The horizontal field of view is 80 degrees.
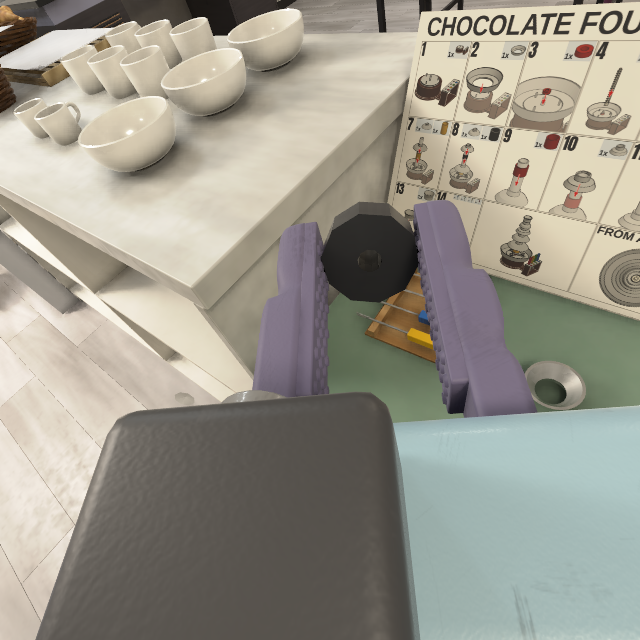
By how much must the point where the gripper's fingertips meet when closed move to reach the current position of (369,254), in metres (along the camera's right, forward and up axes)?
(0.014, 0.002, -0.004)

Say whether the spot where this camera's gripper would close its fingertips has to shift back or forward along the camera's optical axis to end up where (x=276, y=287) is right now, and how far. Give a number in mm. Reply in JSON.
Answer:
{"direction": "forward", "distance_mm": 385}

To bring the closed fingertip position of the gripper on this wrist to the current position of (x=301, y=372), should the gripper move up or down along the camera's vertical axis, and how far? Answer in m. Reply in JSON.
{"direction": "down", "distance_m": 0.035}

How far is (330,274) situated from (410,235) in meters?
0.024

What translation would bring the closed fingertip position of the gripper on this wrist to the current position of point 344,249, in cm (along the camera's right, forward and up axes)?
(0.5, -1.1, -0.5)

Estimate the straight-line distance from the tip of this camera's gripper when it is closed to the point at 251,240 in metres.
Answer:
0.321

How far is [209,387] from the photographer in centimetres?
131.1

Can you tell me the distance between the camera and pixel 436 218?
0.099 meters

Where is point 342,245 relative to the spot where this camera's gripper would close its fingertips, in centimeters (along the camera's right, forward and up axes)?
(0.5, -1.2, -0.4)

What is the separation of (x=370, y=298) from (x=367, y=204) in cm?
2.7

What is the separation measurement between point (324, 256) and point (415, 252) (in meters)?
0.025

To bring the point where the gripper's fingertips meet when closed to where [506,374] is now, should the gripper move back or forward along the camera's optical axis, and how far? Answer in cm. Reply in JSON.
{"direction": "back", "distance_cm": 4.6}

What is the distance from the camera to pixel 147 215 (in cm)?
48.4

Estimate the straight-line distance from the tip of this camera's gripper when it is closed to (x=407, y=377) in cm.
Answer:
39.4

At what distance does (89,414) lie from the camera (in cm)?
148.7

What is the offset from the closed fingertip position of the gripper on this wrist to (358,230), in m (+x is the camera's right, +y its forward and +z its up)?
(0.009, -0.014, 0.000)

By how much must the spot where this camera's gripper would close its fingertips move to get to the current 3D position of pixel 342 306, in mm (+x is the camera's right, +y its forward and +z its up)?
(32, 460, -4)

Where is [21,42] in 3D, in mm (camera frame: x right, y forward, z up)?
(-967, 1243, 899)

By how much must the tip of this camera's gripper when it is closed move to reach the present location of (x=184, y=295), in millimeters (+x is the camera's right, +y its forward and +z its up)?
(-151, 307, 3)

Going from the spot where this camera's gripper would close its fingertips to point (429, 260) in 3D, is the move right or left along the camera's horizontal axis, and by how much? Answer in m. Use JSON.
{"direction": "right", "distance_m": 0.025}
